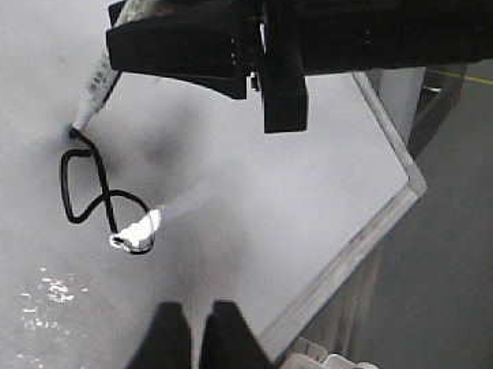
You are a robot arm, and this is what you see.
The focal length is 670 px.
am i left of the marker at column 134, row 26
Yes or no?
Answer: no
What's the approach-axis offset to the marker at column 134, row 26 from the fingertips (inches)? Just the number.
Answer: 9.0
